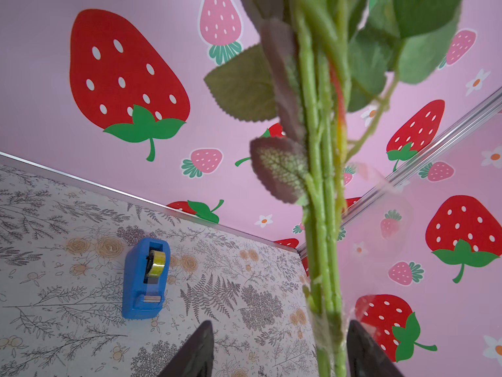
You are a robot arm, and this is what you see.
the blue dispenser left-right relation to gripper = left
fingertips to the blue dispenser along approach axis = 209mm
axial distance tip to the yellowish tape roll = 228mm
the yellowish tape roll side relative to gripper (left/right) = left
